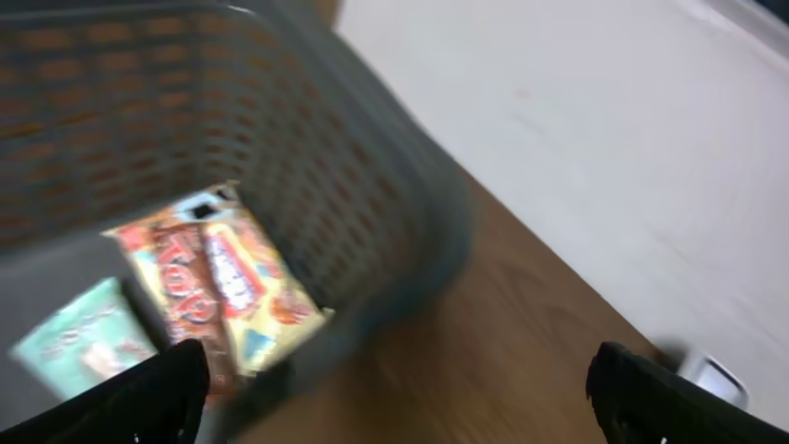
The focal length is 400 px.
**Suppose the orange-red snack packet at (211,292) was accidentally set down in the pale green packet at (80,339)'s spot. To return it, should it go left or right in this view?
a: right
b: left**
a: right

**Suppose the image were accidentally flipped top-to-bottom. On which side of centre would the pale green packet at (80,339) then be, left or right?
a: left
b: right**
a: left

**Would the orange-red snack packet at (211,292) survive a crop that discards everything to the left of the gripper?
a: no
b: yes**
a: no

